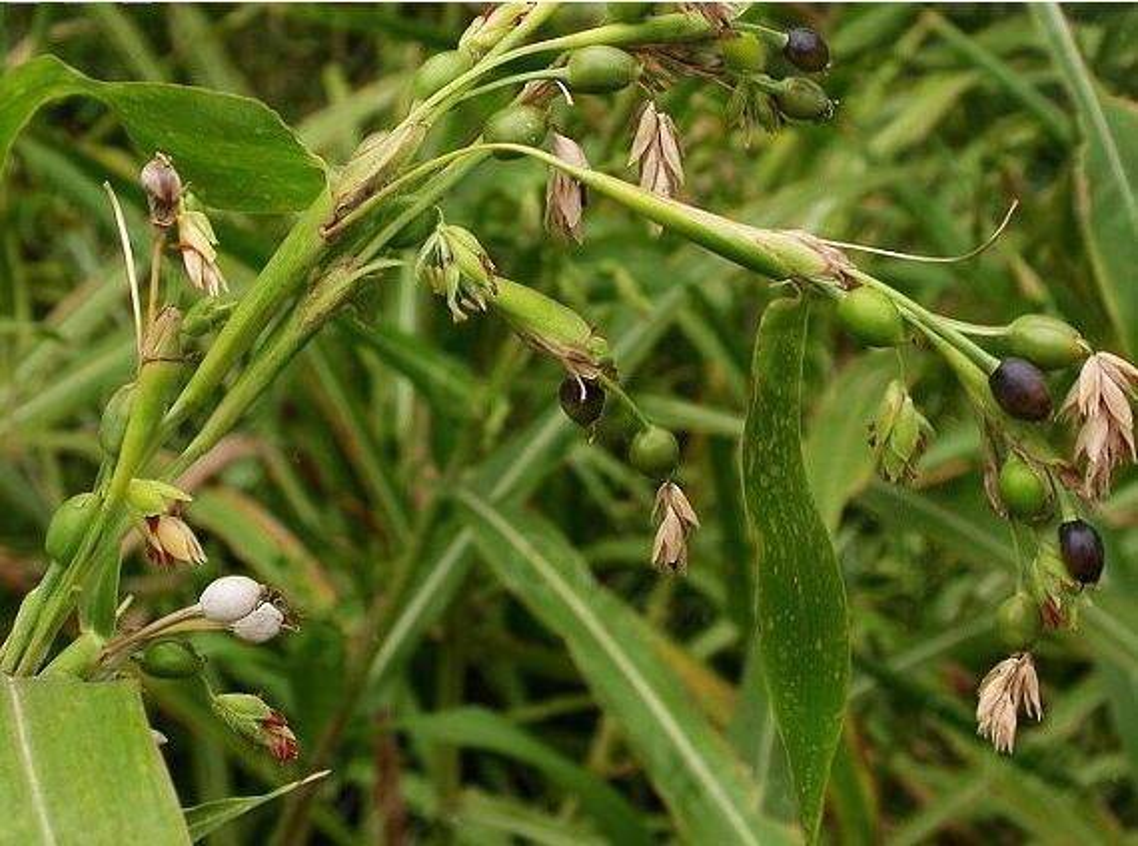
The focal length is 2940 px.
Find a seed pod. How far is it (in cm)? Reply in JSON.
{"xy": [1047, 342], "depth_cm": 34.7}
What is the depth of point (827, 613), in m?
0.398
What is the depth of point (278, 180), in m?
0.397
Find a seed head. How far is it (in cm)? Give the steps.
Position in the image: (566, 192)
Edges: (566, 138), (566, 236)
Apparent span = 236 - 138 = 98 px
Physical span ≈ 1.2 cm
Distance = focal length × physical span / apparent span = 2940 × 1.2 / 98 = 36.0 cm
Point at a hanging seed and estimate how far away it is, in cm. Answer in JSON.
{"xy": [601, 70], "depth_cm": 35.6}
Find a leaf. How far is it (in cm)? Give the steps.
Position in the image: (795, 565)
Edges: (771, 306), (815, 833)
Apparent span = √((815 - 771)² + (833 - 306)²) = 529 px
Physical span ≈ 7.2 cm
Distance = focal length × physical span / apparent span = 2940 × 7.2 / 529 = 40.0 cm
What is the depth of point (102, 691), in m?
0.358
